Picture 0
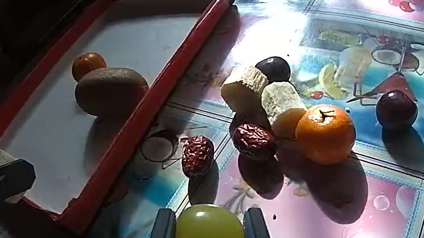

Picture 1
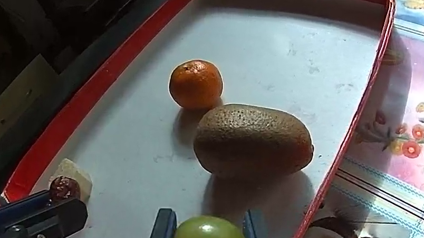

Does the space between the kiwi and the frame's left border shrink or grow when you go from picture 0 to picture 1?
grow
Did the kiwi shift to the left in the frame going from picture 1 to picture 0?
yes
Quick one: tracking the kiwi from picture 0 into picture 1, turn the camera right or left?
right
